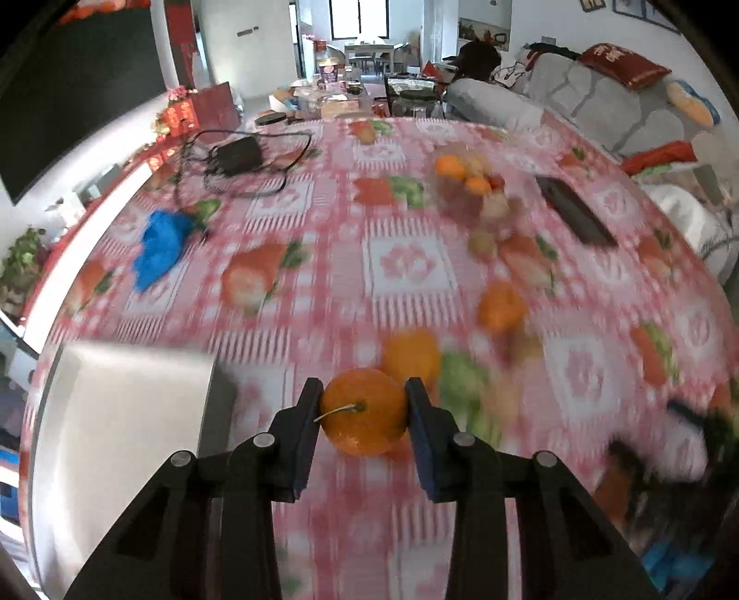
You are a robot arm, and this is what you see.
Query: Based on this photo, what's the distance between the surface at column 250, row 192 and the orange near column 363, row 418 in mm?
Result: 336
Query: Based on this photo, what's the distance between the surface at column 390, row 511 and the surface at column 471, row 417 in mm?
Result: 75
Query: Based on this photo, what's the distance between the surface at column 530, row 224 and the surface at column 579, row 244 in mm?
Result: 69
Query: Based on this photo, what's the distance between the surface at column 169, row 270 and the surface at column 136, row 224 in mm?
Result: 160
Query: What's the z-distance of the orange near column 363, row 418 from the camera in mm?
Result: 89
Query: between the surface at column 250, row 192 and the surface at column 169, row 270 which is further from camera
Result: surface at column 250, row 192
